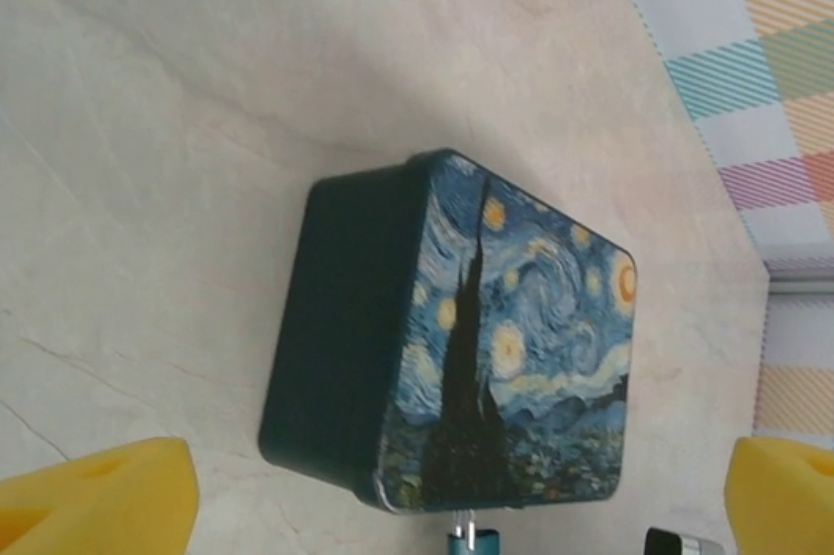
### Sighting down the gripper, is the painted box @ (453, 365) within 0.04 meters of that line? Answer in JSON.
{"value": false}

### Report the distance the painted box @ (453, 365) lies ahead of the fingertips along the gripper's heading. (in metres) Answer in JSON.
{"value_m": 0.114}

